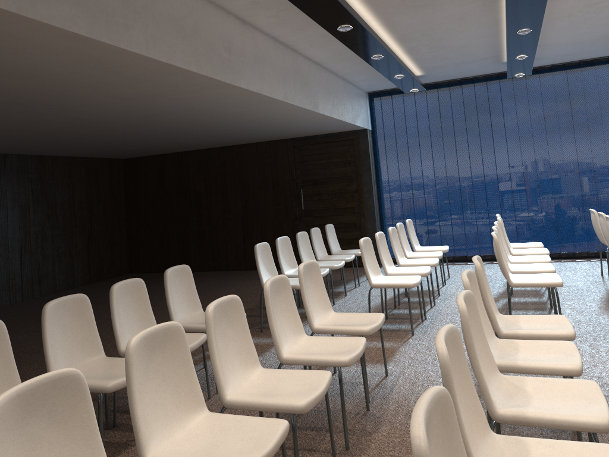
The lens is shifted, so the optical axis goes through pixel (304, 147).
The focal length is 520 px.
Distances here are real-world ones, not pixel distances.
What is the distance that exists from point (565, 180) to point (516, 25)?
13.5 feet

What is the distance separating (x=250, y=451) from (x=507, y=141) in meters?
7.73

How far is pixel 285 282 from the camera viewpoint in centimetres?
342

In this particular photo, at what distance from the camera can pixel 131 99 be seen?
5.09 m

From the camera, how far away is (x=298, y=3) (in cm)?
417

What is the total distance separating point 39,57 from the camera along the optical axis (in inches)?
137

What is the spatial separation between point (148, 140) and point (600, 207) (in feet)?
23.8

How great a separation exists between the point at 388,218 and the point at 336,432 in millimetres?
6478

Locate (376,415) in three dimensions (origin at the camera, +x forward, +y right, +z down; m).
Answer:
(3.25, 0.45, 1.67)

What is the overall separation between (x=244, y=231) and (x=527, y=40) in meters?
6.30

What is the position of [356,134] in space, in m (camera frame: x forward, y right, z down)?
(9.44, 0.94, -0.24)

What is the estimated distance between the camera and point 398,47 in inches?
262

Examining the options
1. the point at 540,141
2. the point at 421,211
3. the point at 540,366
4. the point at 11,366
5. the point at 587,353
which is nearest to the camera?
the point at 540,366

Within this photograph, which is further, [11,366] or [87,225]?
[87,225]

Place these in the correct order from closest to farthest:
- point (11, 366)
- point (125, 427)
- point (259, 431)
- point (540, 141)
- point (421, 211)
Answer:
1. point (259, 431)
2. point (11, 366)
3. point (125, 427)
4. point (540, 141)
5. point (421, 211)

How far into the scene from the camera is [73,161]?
10.00 metres

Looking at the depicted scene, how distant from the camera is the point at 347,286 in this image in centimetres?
761

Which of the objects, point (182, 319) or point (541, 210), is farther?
point (541, 210)

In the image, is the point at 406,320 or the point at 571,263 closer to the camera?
the point at 406,320

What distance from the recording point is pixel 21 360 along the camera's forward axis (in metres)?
5.15

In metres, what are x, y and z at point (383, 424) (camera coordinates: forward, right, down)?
(3.12, 0.47, 1.65)

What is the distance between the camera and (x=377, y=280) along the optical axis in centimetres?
531

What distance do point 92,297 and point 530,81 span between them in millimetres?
7997
